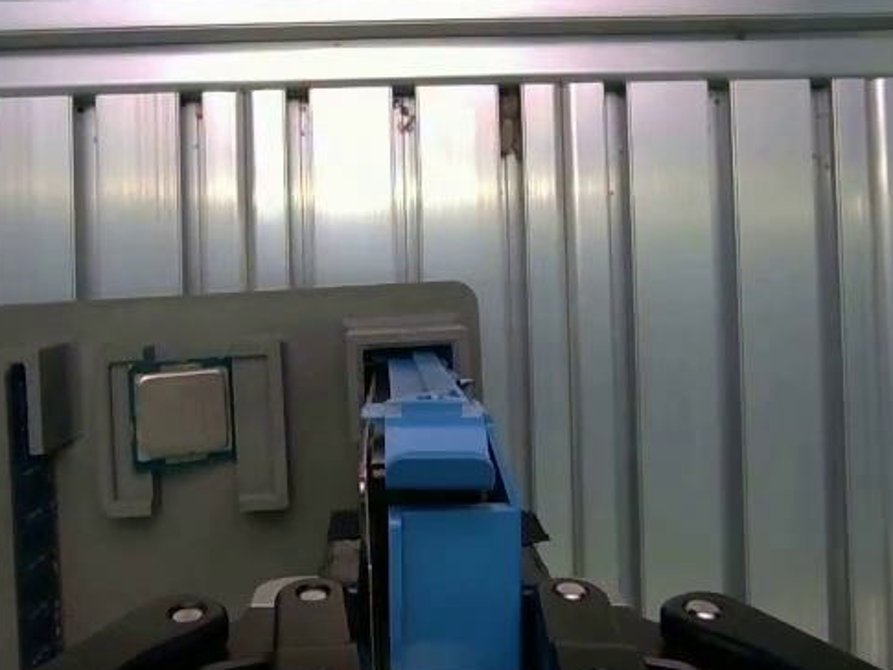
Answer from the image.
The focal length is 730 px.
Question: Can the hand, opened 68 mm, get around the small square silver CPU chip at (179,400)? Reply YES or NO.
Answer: YES

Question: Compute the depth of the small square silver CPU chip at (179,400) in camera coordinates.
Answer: 253 mm

